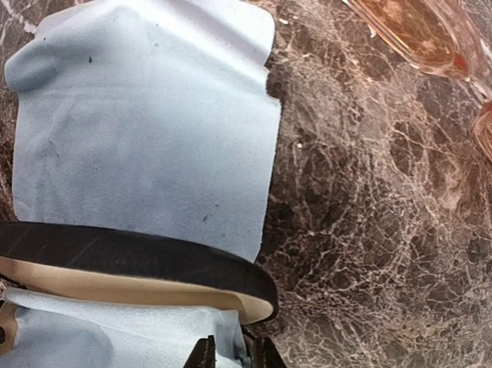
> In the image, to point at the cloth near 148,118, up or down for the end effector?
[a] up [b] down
[a]
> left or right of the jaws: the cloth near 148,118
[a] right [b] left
[b]
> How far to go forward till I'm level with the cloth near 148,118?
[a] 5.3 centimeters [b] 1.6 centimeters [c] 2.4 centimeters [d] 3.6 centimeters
[a]
